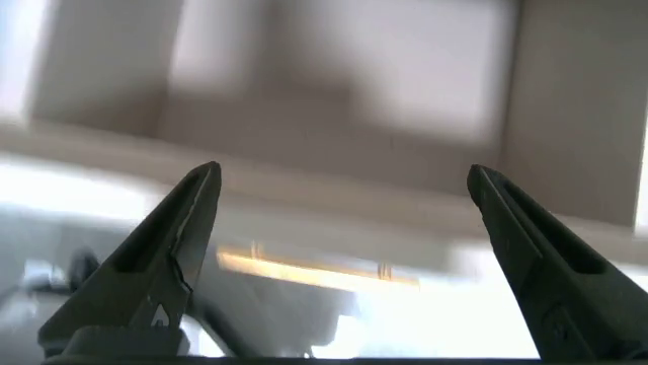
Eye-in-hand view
Compute the depth of the surface at (205, 51) in camera coordinates.
Answer:
332 mm
Depth to the surface at (262, 76), please.
Answer:
333 mm
Where along the depth axis is the surface at (430, 125), counting from the camera?
Answer:
333 mm
Quick one: depth of the surface at (155, 77)?
Answer:
313 mm
Guess how far the surface at (197, 82) is from the lens.
Answer:
334 mm
Estimate the camera's range to the surface at (170, 78).
Answer:
334 mm
Distance from camera to the surface at (316, 85): does it exceed 500 mm? Return a boolean.
Answer:
false
